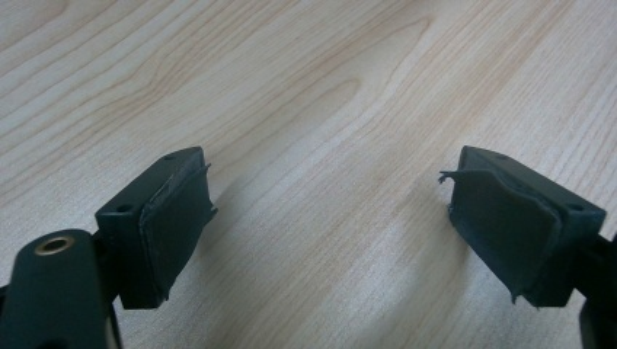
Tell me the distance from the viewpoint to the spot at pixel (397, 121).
11.7 cm
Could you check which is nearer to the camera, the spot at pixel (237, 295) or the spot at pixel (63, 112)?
The spot at pixel (237, 295)
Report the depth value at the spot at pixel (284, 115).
11.8 cm
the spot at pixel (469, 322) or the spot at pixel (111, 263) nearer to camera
The spot at pixel (111, 263)
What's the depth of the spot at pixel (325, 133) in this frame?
11.5 cm
